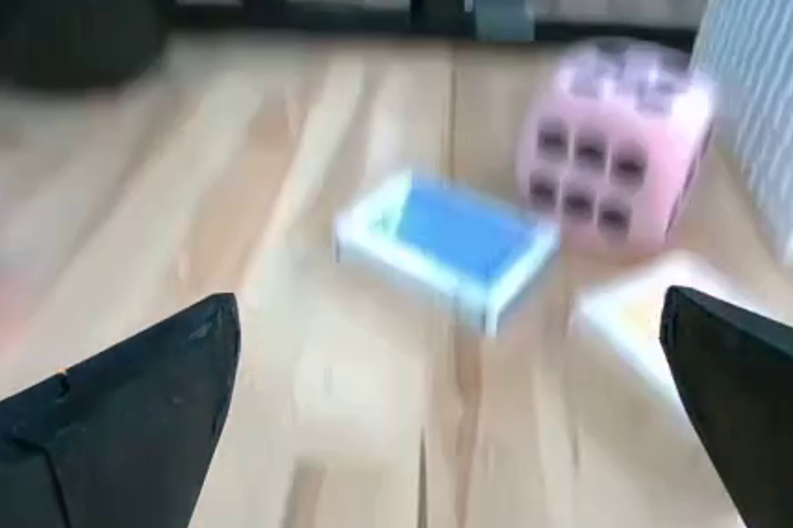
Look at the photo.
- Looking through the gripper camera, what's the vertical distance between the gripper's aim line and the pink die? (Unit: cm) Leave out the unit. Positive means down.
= -0.2
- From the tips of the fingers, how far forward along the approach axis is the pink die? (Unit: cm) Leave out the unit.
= 17.6
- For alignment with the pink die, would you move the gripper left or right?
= right
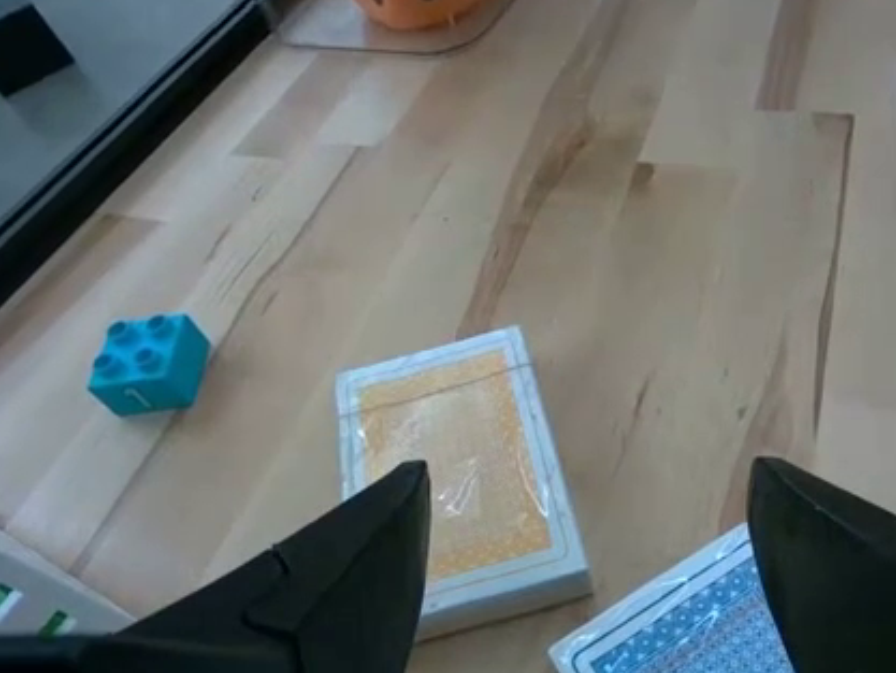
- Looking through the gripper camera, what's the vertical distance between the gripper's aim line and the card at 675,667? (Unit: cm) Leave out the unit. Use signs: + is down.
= +6.8
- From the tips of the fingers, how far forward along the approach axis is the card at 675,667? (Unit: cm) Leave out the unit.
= 3.4
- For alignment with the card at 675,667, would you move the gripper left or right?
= right
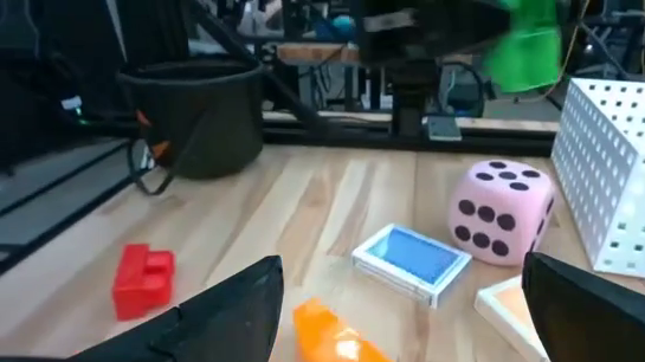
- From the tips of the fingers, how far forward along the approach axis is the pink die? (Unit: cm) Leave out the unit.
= 22.2
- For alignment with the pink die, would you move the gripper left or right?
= right
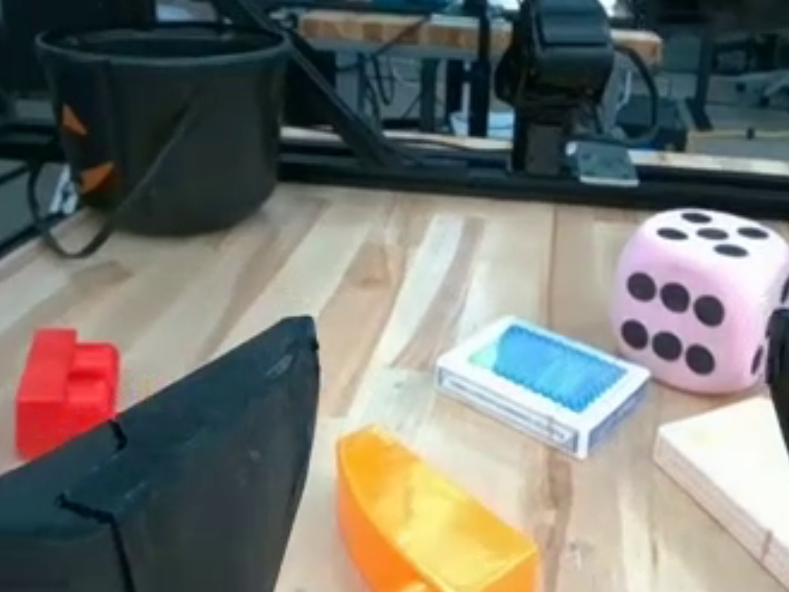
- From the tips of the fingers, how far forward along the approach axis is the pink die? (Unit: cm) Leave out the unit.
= 26.7
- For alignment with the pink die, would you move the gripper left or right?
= right
